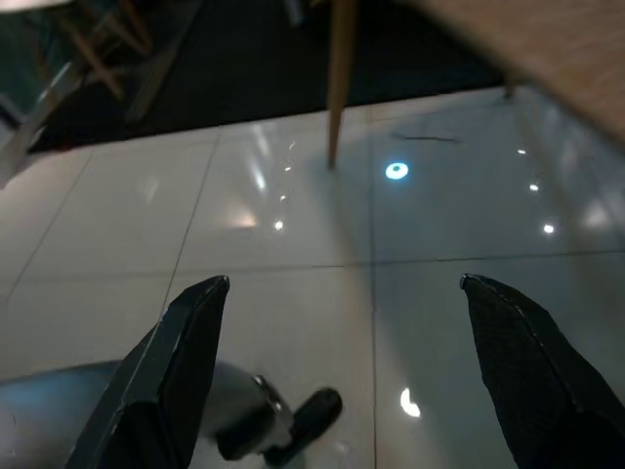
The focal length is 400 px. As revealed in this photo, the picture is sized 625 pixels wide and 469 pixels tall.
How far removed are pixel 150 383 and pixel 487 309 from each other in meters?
0.077

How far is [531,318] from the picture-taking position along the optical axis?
83 mm

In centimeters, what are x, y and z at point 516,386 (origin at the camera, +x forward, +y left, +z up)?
(8.6, -4.4, -3.4)

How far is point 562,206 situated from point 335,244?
0.509m

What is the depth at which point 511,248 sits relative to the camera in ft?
2.775

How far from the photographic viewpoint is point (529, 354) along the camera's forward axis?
0.266 feet

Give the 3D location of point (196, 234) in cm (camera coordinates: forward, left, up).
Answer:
(107.6, 31.8, -0.7)

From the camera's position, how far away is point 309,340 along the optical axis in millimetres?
822

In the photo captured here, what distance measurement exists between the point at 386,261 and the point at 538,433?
80.3 cm

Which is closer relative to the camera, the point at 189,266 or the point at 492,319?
the point at 492,319

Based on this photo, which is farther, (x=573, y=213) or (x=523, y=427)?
(x=573, y=213)

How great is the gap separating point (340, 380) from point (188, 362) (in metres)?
0.739

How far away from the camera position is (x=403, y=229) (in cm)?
92.1

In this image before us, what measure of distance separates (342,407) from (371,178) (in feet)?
1.872

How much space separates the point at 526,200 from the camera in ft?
2.931

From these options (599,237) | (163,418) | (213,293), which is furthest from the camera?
(599,237)

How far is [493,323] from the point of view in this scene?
0.092m

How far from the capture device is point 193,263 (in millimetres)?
1010

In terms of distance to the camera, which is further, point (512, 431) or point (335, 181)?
point (335, 181)

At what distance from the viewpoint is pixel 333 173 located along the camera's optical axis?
1.093 m

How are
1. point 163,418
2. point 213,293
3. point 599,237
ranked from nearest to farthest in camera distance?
1. point 163,418
2. point 213,293
3. point 599,237

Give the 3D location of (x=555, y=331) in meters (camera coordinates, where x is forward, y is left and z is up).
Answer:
(0.080, -0.049, -0.020)

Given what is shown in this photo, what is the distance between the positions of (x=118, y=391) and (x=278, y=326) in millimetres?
802
